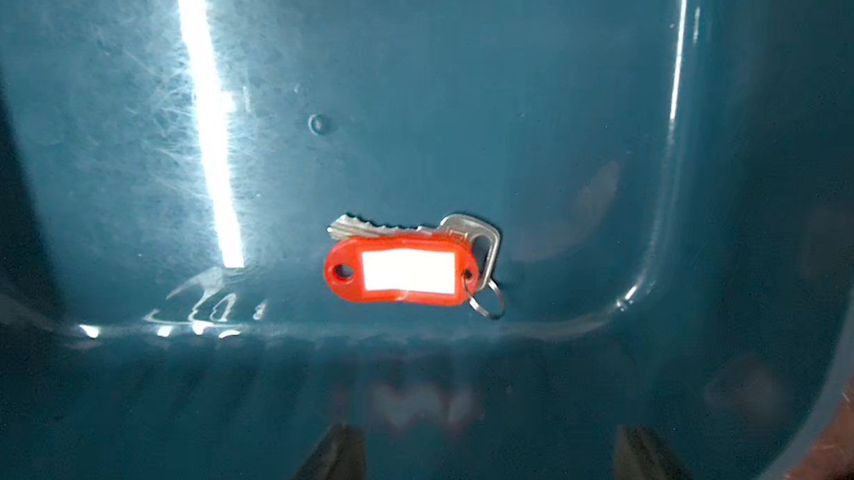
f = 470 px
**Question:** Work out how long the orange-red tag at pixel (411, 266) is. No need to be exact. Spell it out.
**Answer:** five centimetres

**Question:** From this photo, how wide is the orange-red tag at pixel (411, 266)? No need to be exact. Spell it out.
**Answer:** two centimetres

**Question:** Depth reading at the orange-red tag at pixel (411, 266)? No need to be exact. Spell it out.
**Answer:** fifteen centimetres

